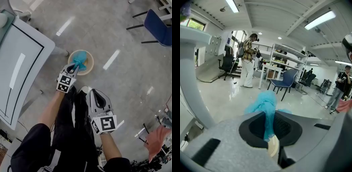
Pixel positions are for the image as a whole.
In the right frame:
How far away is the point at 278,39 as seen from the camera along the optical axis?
5.418m

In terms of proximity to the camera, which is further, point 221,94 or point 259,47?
point 259,47

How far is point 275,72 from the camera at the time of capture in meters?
2.464

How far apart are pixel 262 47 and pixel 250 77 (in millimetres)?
7807

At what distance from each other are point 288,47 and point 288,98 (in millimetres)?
2255

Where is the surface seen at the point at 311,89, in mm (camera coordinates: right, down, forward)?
(3406, 310, 3008)

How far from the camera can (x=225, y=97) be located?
2.971 feet

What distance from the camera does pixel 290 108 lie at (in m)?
1.007

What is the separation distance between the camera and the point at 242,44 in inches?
39.75

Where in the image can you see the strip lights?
[320,20]

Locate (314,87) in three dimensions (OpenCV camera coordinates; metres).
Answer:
(4.786, 0.142, 3.821)

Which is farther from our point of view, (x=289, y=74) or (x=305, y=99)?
(x=305, y=99)

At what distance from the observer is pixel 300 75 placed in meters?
2.670

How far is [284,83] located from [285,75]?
0.219 meters

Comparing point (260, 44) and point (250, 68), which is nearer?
point (250, 68)

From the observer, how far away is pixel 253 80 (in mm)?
2261

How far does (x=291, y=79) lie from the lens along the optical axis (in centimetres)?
105.4

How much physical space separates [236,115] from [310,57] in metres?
7.414
